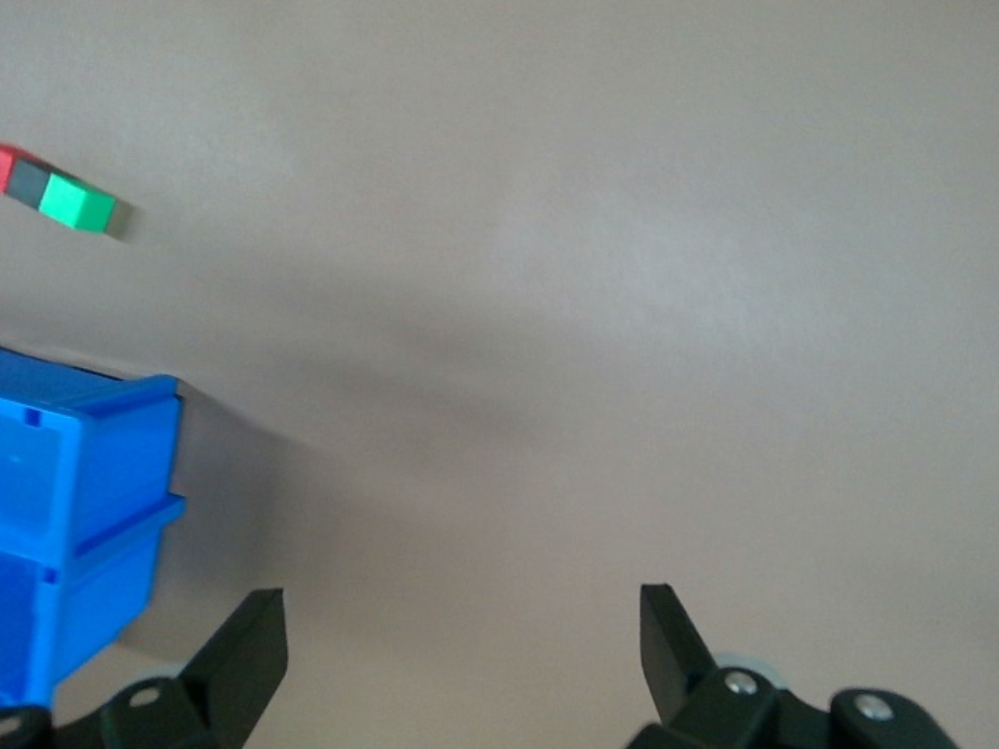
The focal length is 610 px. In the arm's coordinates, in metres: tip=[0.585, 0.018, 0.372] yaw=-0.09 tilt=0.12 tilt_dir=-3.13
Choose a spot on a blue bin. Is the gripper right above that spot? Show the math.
Blue bin: pixel (88, 440)
Spot straight below the gripper: (538, 390)
Offset right in the picture ≈ -0.312 m
Offset up in the picture ≈ -0.016 m
Picture right, in the arm's axes = (cos(yaw), sin(yaw)) = (cos(-0.09), sin(-0.09)) = (0.996, -0.090)
Picture up, in the arm's axes = (-sin(yaw), cos(yaw)) = (0.090, 0.996)
Move = offset right × picture right + offset up × picture up = -0.312 × (0.996, -0.090) + (-0.016) × (0.090, 0.996) = (-0.312, 0.012) m
Goal = tip + move = (0.585, 0.018) + (-0.312, 0.012) = (0.273, 0.030) m
Distance to move = √((-0.312)² + 0.012²) = 0.312 m
Lined up (within 0.02 m)? 0.312 ≥ 0.02, so no
